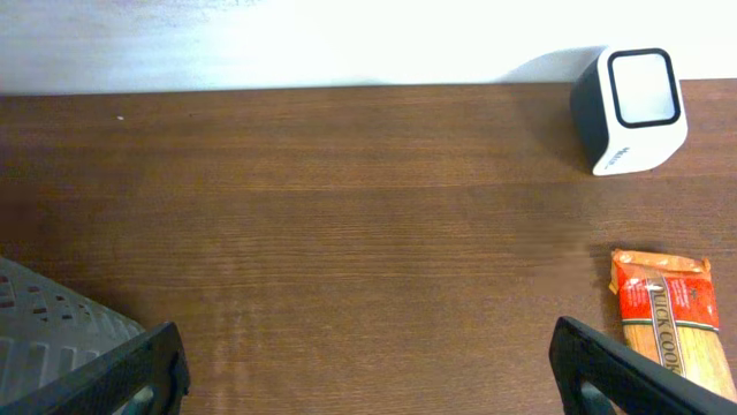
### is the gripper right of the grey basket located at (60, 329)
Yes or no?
Yes.

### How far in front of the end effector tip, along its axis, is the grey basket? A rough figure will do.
Approximately 4 inches.

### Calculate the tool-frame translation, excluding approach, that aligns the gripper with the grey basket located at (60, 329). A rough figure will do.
7 inches to the left, 3 inches down.

